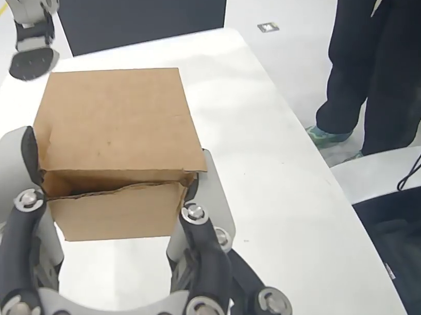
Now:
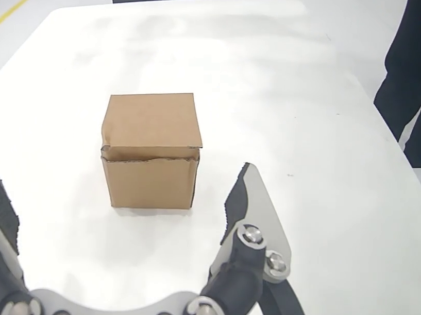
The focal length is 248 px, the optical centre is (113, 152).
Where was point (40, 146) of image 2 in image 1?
hidden
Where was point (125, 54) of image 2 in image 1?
hidden
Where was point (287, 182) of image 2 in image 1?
[245, 248]
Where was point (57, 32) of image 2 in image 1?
[17, 101]
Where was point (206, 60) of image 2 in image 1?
hidden
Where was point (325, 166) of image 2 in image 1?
[276, 224]
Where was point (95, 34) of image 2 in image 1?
hidden
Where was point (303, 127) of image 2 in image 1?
[254, 183]
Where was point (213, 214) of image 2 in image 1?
hidden
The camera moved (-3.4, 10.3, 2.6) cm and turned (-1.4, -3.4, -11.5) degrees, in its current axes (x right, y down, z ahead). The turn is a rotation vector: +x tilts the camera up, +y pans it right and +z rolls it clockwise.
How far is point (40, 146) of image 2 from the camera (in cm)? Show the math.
In image 1: hidden, so can't triangulate
Depth by eye ≈ 33.3 cm
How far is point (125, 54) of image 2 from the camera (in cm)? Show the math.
In image 1: hidden, so can't triangulate
Depth by eye ≈ 45.4 cm
